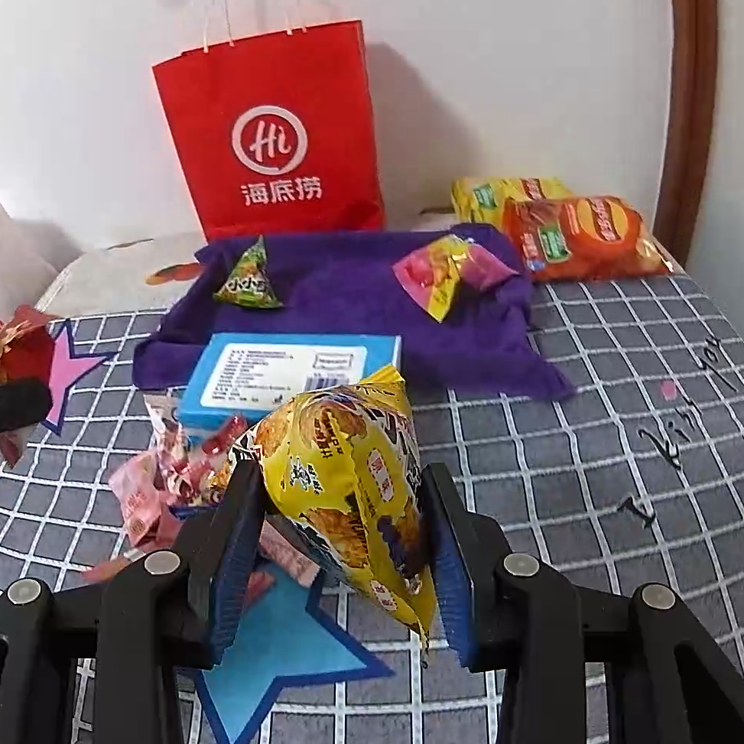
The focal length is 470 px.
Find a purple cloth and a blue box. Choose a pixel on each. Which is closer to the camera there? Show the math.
Purple cloth: at (334, 284), depth ~ 51.1 cm
Blue box: at (245, 374), depth ~ 34.4 cm
Compare the depths: 34.4 < 51.1
Closer: blue box
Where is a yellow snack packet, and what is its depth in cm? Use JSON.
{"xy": [339, 453], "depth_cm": 9.7}
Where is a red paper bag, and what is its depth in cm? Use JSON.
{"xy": [271, 125], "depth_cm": 46.5}
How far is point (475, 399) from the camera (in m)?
0.37
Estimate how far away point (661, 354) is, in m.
0.37
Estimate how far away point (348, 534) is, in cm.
9.8
